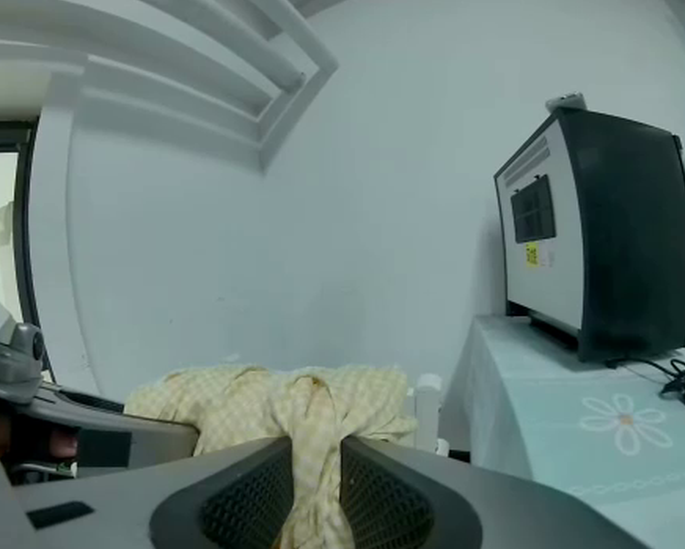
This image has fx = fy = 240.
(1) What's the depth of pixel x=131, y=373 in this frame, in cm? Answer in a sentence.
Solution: Looking through the camera, pixel x=131, y=373 is about 53 centimeters away.
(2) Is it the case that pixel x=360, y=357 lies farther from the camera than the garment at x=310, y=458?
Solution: Yes.
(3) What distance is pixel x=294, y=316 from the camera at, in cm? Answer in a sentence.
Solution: The camera is separated from pixel x=294, y=316 by 122 centimeters.
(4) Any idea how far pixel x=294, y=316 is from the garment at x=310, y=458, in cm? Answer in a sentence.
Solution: A string stretched from pixel x=294, y=316 to the garment at x=310, y=458 would measure 117 centimeters.
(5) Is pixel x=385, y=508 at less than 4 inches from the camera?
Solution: Yes.
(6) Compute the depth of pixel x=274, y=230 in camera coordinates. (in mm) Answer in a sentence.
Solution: Pixel x=274, y=230 sits 1248 millimeters from the camera.
